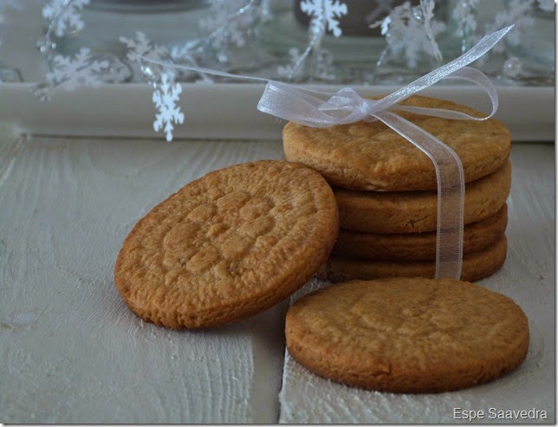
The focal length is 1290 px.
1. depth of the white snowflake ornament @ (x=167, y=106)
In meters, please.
0.542 m
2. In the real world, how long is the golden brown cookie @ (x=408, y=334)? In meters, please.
0.073 m
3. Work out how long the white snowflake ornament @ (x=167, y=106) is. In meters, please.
0.029 m
